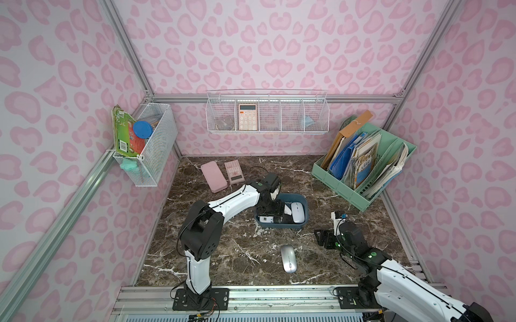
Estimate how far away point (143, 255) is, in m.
0.905
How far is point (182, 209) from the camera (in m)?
1.000
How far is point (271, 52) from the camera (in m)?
0.847
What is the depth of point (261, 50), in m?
0.839
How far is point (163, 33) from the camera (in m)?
0.781
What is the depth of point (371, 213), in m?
0.975
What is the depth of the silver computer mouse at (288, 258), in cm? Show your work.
Edge pixels: (286, 244), (290, 273)
Actual size ≈ 11.7 cm
Size in pixels = sqrt((290 - 286)^2 + (273 - 244)^2) = 29 px
Focal length ≈ 200 px
Distance = focal length * actual size / size in pixels = 200 * 11.7 / 29 = 80.7 cm
